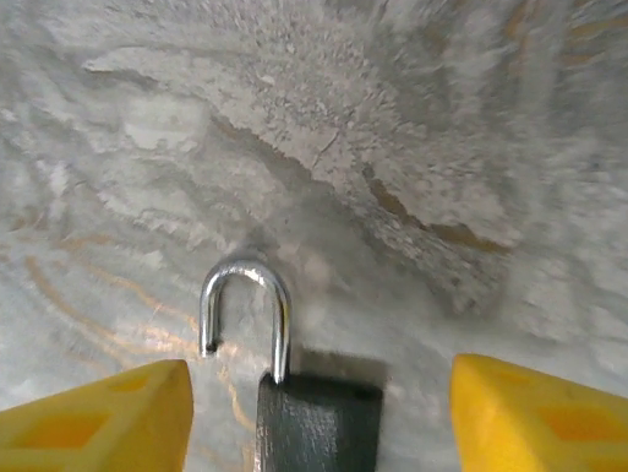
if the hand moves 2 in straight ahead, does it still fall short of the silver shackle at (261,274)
nope
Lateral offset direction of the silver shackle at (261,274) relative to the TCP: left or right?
I'd say left.
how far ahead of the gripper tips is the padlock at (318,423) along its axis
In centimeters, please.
About 1.3 cm.
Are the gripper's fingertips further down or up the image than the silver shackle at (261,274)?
The gripper's fingertips are further down in the image.
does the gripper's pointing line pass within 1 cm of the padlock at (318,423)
nope
